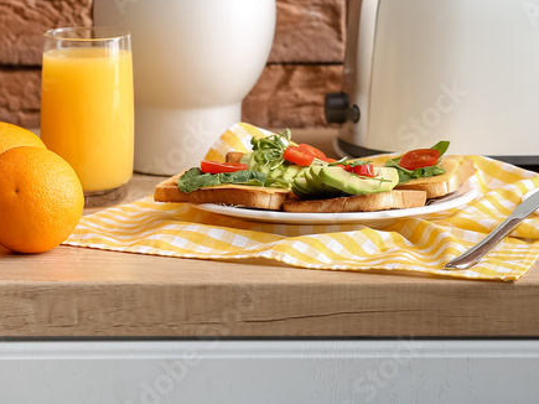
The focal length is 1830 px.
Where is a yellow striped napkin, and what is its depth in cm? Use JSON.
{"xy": [336, 238], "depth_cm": 137.7}
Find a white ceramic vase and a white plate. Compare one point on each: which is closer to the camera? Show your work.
White ceramic vase: at (187, 37), depth ≈ 155.5 cm
White plate: at (352, 217), depth ≈ 139.2 cm
Comparison: 139.2 < 155.5
Answer: white plate
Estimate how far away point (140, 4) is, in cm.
155.4
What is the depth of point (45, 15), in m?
1.810
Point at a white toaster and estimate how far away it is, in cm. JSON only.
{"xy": [507, 52], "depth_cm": 154.4}
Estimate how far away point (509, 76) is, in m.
1.549
